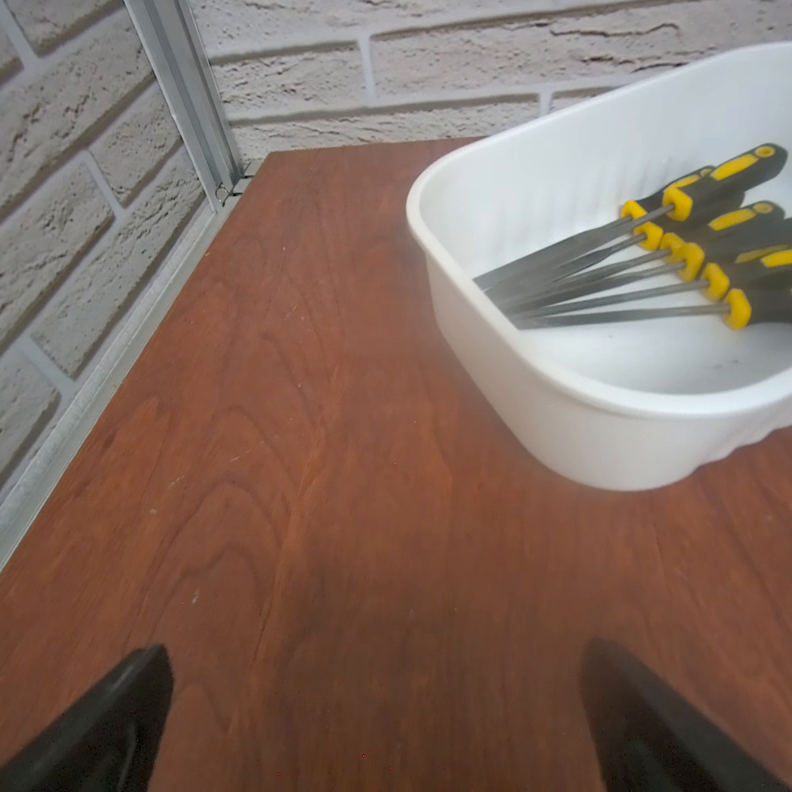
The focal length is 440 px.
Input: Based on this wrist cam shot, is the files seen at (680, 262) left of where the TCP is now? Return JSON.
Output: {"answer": false}
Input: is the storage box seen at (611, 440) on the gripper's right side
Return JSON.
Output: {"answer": true}
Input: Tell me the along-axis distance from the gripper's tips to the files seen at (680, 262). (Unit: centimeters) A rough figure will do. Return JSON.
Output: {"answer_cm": 18}
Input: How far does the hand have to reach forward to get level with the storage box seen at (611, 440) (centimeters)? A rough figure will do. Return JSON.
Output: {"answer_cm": 6}
